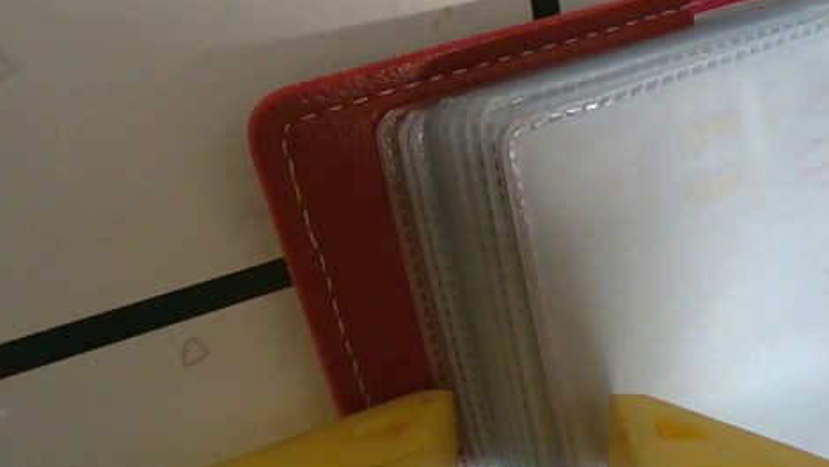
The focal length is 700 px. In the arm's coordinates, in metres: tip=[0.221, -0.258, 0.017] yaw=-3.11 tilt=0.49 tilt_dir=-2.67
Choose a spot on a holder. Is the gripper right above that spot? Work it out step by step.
Holder: at (338, 203)
Where the gripper would land: (530, 426)
Error right in the picture ≈ -0.022 m
Error up in the picture ≈ 0.033 m
Picture right, in the arm's axes = (cos(yaw), sin(yaw)) = (cos(-3.11), sin(-3.11)) = (-1.000, -0.032)
Picture up, in the arm's axes = (-sin(yaw), cos(yaw)) = (0.032, -1.000)
Move = error right × picture right + error up × picture up = -0.022 × (-1.000, -0.032) + 0.033 × (0.032, -1.000) = (0.023, -0.032) m
Goal = tip + move = (0.221, -0.258) + (0.023, -0.032) = (0.244, -0.290) m
Distance to move = √(0.023² + (-0.032)²) = 0.039 m
Lined up (within 0.02 m)? 0.039 ≥ 0.02, so no
